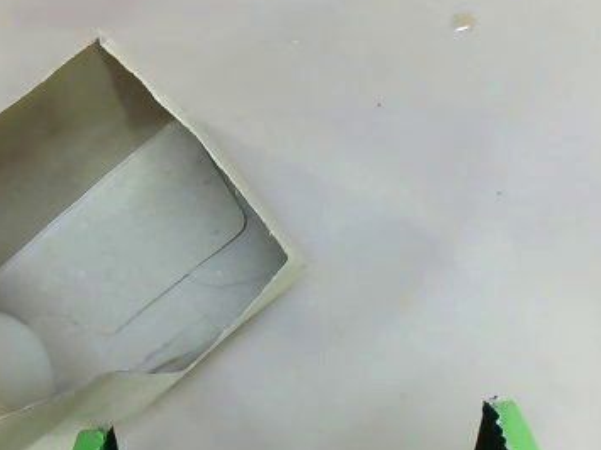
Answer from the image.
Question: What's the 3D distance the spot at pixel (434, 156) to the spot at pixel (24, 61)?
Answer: About 19.1 cm

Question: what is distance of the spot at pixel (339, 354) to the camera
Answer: About 23.4 cm

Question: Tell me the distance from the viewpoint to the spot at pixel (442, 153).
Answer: About 24.2 cm

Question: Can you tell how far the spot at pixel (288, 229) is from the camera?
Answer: About 24.2 cm

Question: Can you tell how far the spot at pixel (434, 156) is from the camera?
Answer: About 24.2 cm

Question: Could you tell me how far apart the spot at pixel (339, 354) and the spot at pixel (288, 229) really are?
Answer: About 5.3 cm

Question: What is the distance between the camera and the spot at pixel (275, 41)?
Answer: About 25.5 cm

